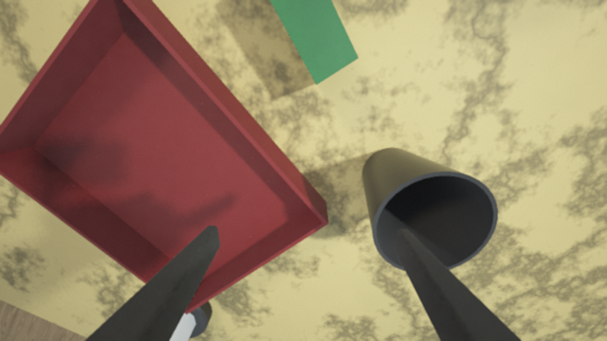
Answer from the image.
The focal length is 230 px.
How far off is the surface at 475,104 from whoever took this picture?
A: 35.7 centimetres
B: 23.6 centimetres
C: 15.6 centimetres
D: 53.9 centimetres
B: 23.6 centimetres
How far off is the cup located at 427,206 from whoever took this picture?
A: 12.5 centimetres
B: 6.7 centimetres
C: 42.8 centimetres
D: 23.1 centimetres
D: 23.1 centimetres
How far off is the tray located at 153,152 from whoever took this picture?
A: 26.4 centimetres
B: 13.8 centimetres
A: 26.4 centimetres
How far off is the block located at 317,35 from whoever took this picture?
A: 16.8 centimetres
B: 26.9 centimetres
A: 16.8 centimetres
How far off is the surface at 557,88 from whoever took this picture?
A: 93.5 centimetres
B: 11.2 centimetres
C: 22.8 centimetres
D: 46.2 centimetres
C: 22.8 centimetres
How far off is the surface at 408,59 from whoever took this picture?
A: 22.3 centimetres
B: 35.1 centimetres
A: 22.3 centimetres
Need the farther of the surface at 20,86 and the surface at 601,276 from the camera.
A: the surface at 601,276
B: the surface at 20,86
A: the surface at 601,276
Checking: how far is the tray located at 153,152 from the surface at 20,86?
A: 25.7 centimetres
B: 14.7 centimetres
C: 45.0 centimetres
B: 14.7 centimetres
